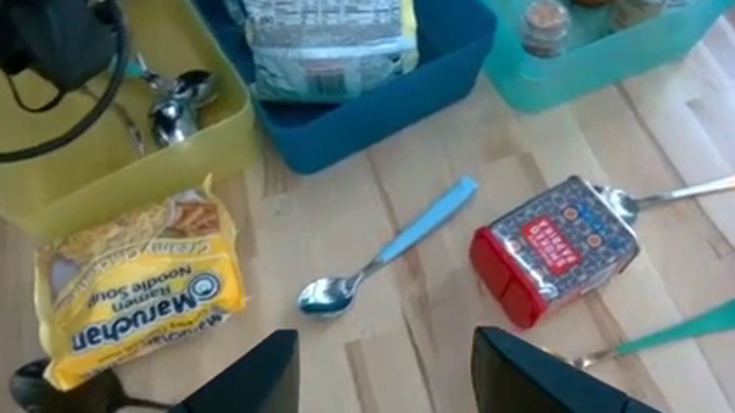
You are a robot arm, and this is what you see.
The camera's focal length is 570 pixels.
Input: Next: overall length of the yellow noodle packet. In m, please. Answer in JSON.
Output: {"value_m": 0.13}
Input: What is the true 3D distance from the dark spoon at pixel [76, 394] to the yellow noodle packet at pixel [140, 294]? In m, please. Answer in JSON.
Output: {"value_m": 0.07}
